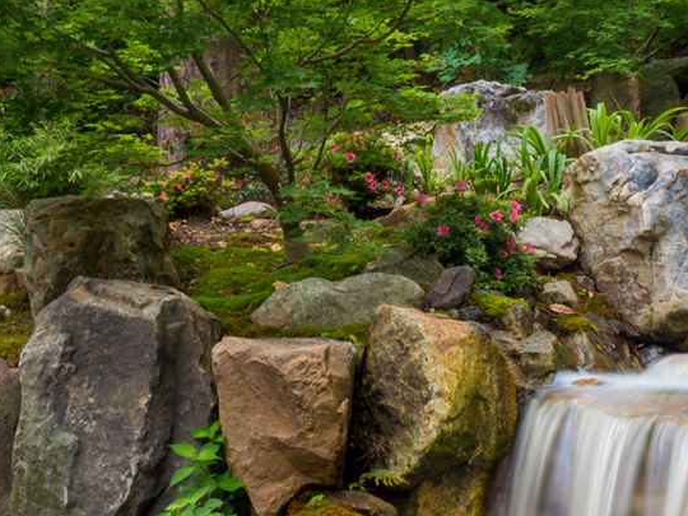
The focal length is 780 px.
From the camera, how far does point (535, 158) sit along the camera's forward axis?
8941mm

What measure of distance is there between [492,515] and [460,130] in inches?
255

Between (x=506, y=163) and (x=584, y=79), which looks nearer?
(x=506, y=163)

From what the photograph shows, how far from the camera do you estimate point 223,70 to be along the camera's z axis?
10.8 m

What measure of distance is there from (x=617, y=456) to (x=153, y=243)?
450cm

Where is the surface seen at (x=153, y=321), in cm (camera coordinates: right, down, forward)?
(-138, 47, 565)

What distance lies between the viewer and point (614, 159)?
26.9 ft

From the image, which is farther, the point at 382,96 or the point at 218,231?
the point at 218,231

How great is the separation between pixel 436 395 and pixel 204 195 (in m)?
6.46

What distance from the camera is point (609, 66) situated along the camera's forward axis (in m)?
12.3

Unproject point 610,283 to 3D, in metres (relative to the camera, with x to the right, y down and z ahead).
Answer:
(2.73, 0.27, 7.99)

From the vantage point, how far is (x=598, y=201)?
8.21 m

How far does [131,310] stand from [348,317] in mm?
1738

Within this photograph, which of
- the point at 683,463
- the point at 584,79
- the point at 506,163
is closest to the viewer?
the point at 683,463

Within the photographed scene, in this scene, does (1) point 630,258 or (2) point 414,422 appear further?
(1) point 630,258

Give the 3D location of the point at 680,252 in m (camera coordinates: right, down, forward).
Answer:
(3.30, -0.04, 7.65)

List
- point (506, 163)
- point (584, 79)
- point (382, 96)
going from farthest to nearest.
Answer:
point (584, 79), point (506, 163), point (382, 96)

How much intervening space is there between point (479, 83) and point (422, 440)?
7.27 metres

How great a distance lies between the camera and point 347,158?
819cm

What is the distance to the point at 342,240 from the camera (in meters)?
6.97

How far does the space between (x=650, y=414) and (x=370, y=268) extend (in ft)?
10.2

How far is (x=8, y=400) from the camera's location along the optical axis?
5.84 meters

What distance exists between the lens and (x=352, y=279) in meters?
6.88
